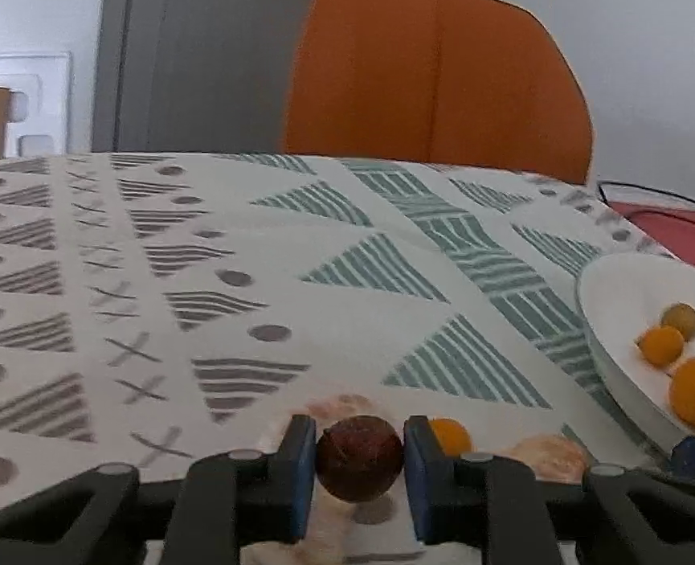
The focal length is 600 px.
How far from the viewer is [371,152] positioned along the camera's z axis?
0.715 m

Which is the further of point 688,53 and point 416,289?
point 688,53

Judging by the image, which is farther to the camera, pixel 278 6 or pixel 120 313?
pixel 278 6

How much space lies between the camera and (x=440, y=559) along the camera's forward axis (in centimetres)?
18.6

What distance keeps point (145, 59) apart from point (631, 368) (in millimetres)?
1485

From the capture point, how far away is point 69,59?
4.449ft

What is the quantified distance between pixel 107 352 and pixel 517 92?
731 mm

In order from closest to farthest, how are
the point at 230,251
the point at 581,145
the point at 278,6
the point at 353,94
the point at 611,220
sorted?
1. the point at 230,251
2. the point at 611,220
3. the point at 353,94
4. the point at 581,145
5. the point at 278,6

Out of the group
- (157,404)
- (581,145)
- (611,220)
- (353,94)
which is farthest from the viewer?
(581,145)

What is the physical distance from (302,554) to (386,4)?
2.263ft

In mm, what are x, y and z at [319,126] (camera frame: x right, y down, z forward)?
(-31, -171, 642)

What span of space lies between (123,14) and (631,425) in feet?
4.967

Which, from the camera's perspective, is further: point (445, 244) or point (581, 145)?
point (581, 145)

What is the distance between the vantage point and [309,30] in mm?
630

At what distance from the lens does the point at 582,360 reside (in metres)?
0.306

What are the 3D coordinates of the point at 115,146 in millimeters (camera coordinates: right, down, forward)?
(-651, -380, 1558)

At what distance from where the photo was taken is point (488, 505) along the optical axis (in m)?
0.084

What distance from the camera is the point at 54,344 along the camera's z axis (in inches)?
8.95

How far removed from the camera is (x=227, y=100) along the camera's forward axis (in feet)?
5.263

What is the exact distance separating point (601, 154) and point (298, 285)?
0.992 metres

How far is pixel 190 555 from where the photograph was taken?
6.9 cm

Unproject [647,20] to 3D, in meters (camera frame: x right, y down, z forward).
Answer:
(0.565, -0.499, 0.950)

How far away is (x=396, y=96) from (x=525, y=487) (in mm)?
695
